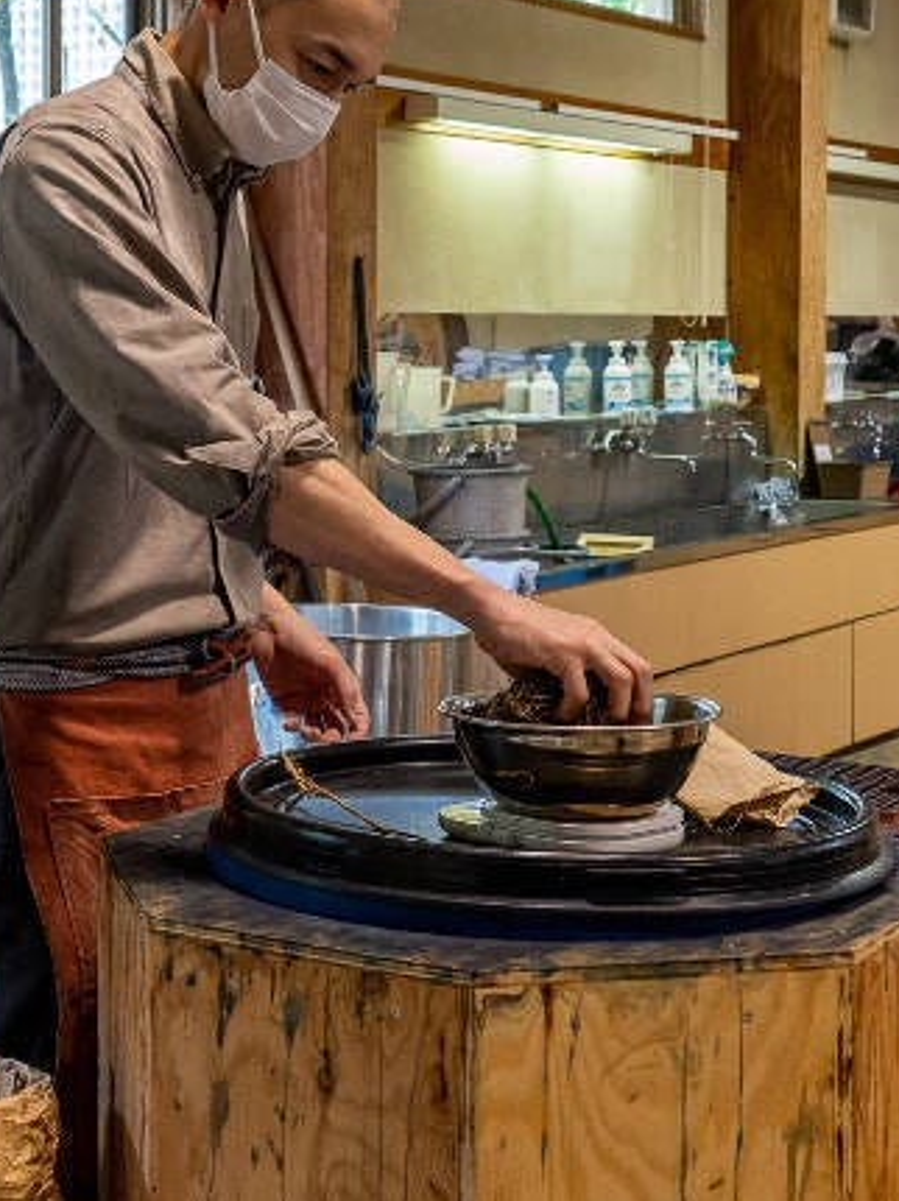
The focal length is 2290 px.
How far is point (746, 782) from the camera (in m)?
2.10
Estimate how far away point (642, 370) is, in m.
7.17
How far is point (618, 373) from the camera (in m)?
7.02
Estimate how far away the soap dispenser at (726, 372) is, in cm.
758.6
